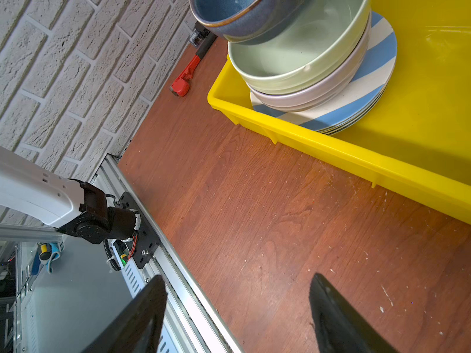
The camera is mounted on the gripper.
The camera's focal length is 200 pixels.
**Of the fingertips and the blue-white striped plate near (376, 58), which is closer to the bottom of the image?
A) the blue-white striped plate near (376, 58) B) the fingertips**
B

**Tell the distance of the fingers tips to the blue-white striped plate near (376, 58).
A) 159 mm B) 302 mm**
B

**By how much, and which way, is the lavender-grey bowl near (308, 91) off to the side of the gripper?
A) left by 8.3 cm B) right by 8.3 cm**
B

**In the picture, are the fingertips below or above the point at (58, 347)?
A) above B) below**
A

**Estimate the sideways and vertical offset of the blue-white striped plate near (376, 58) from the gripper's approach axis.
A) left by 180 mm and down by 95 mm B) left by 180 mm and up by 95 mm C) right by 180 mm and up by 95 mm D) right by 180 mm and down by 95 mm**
C

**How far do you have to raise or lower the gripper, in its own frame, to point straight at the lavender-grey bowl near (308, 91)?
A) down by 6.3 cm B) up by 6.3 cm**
B

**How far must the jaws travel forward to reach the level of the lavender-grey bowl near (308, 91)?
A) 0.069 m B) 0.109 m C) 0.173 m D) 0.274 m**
C

